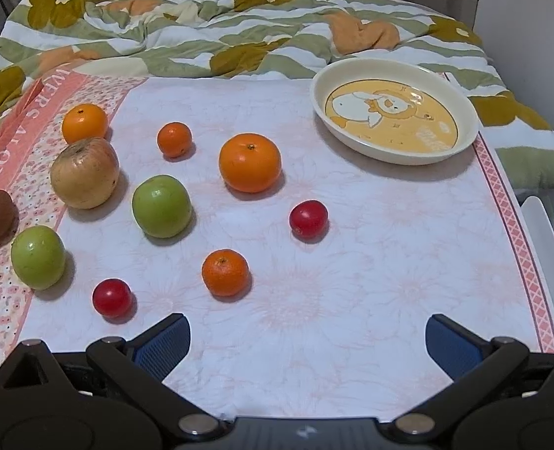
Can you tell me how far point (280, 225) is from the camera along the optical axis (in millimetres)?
332

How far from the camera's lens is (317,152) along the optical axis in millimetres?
388

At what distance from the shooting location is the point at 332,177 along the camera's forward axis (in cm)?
36.6

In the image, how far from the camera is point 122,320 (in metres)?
0.278

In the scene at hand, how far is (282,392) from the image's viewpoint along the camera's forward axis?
0.794 feet

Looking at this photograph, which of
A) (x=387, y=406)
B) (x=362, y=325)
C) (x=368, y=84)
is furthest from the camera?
(x=368, y=84)

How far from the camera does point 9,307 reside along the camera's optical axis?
0.921ft

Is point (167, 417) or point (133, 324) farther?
point (133, 324)

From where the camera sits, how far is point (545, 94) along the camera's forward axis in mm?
814

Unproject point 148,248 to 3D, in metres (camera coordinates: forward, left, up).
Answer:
(0.320, 0.116, -0.021)

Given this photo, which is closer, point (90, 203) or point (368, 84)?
point (90, 203)

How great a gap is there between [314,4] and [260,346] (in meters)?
1.145

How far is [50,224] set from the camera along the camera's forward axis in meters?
0.338

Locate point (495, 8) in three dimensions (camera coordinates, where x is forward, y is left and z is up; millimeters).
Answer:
(1003, -778, 802)

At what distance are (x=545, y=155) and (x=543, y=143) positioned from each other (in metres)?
0.024

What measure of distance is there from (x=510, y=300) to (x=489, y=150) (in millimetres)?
199

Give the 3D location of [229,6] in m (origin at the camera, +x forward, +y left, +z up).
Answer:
(1.072, 0.170, 0.724)

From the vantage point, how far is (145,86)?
487 millimetres

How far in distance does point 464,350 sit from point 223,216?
26.7 cm

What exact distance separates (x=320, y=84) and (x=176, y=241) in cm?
25.1

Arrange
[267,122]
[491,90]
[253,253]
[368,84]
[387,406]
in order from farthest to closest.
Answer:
[491,90] > [368,84] > [267,122] > [253,253] > [387,406]

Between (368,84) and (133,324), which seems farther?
(368,84)

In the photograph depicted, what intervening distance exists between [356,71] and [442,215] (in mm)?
236
